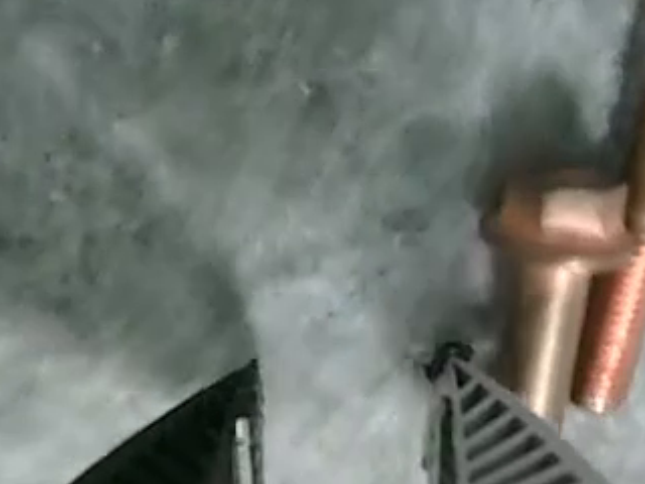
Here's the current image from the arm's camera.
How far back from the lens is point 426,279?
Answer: ~12.6 cm
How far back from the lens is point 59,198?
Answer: ~11.0 cm
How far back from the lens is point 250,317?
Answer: ~12.0 cm
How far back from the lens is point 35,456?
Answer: ~11.7 cm
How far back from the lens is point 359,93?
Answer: ~11.7 cm
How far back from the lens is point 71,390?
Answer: ~11.6 cm
